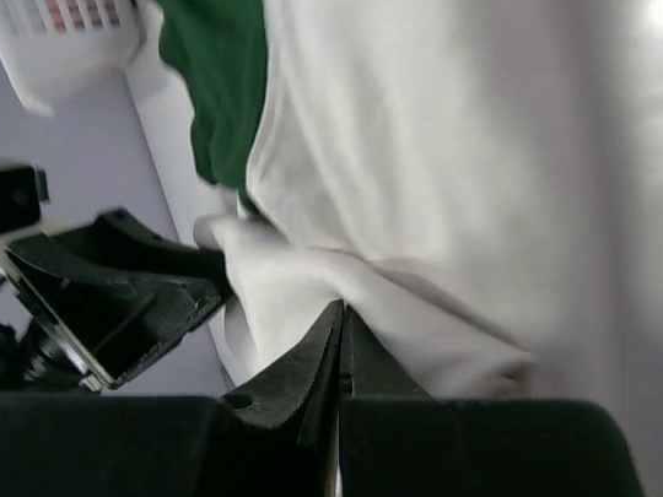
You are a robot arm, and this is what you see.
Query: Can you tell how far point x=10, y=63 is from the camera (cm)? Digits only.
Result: 37.2
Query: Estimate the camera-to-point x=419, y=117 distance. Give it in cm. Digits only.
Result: 9.5
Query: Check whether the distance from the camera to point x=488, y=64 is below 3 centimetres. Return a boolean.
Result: false
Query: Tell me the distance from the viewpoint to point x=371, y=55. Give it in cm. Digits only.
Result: 9.9
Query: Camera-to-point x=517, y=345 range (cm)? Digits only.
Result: 9.7
